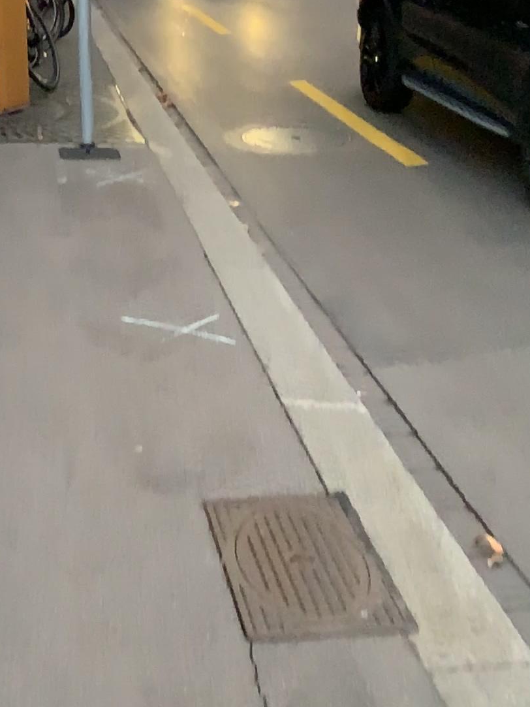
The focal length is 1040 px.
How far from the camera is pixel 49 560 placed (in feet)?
7.48

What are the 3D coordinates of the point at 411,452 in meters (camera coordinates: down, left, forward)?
(0.29, -0.43, 3.04)

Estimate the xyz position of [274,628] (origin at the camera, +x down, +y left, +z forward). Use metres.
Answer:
(0.57, -0.02, 2.12)

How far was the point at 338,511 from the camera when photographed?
256cm

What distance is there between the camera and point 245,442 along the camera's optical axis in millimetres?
2831

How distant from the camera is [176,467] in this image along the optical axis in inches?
106

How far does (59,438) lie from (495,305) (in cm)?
206

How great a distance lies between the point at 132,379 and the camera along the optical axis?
3.14 m

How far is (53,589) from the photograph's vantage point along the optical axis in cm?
218

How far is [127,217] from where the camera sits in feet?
15.4

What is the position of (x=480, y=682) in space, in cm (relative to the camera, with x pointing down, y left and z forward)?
(64, -42, 202)

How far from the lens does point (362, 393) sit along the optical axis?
338cm

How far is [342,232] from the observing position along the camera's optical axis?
488cm
